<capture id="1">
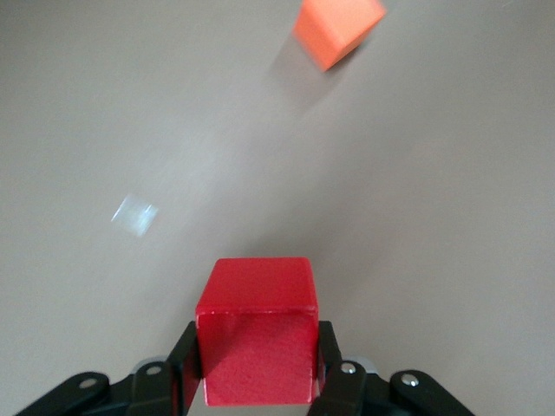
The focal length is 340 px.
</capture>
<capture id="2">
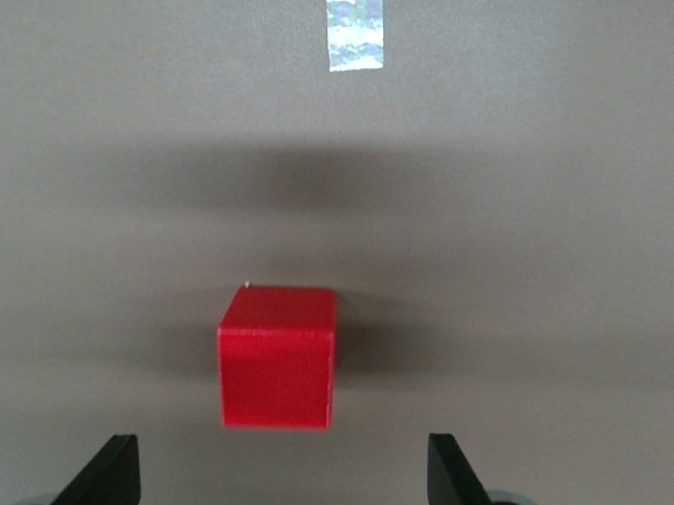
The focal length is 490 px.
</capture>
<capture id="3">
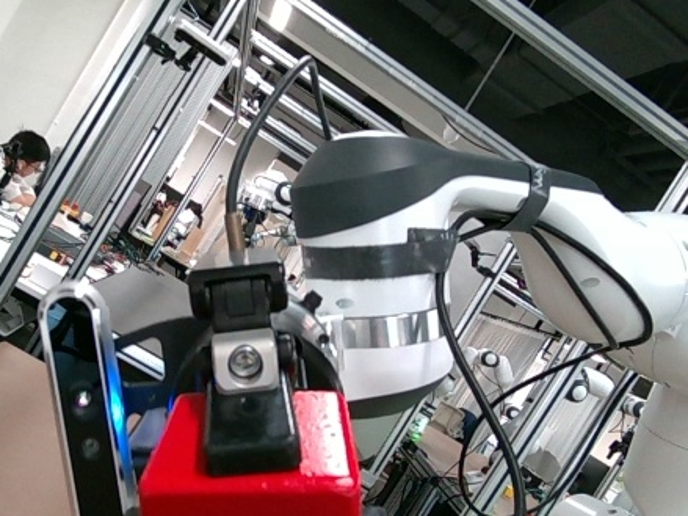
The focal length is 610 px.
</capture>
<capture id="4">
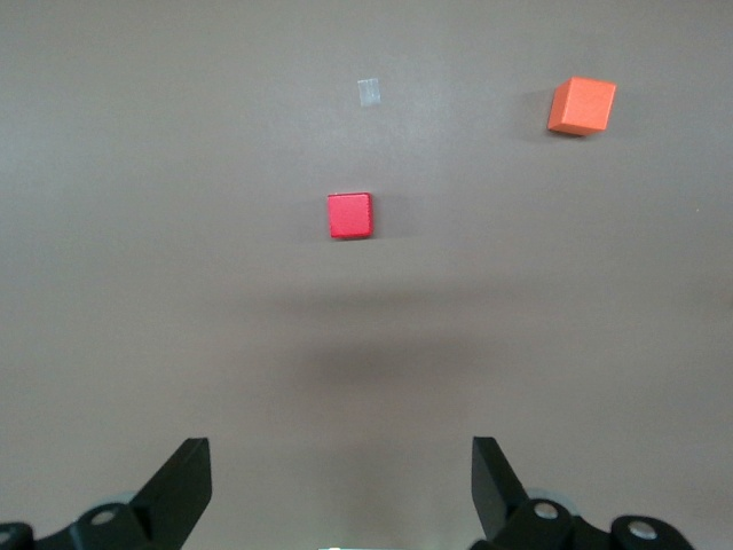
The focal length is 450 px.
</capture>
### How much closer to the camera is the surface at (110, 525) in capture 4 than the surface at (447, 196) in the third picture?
32.7 cm.

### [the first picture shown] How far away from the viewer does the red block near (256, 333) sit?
13.1 cm.

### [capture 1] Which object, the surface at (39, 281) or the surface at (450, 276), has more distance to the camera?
The surface at (450, 276).

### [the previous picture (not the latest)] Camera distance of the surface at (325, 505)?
12.4 cm.

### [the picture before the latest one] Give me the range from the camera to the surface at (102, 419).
19.0 cm.

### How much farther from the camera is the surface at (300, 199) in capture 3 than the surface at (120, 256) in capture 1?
13.7 cm.

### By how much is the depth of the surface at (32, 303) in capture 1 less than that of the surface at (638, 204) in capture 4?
26.0 cm.

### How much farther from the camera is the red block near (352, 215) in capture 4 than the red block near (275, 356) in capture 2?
31.2 cm.

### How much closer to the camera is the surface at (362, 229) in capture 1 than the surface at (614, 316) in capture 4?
24.2 cm.

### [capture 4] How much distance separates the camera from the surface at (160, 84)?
54.0 cm.

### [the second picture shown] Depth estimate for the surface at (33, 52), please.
20.9 cm.

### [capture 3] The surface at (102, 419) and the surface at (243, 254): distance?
7.6 cm.

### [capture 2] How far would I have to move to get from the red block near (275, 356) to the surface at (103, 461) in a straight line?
8.3 cm.

